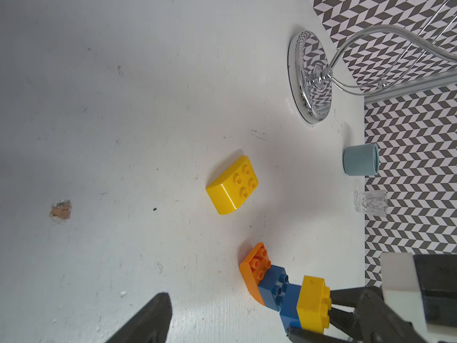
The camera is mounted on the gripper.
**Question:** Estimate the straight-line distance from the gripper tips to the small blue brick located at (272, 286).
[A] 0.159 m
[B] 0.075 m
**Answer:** [A] 0.159 m

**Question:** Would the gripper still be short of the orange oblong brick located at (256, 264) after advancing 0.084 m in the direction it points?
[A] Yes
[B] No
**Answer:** [A] Yes

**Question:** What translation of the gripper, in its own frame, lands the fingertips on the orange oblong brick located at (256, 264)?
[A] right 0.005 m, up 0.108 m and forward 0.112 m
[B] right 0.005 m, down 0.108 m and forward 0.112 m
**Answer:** [B] right 0.005 m, down 0.108 m and forward 0.112 m

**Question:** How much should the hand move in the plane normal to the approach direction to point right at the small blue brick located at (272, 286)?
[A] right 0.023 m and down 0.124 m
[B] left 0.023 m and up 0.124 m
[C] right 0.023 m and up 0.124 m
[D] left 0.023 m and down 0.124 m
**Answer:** [A] right 0.023 m and down 0.124 m

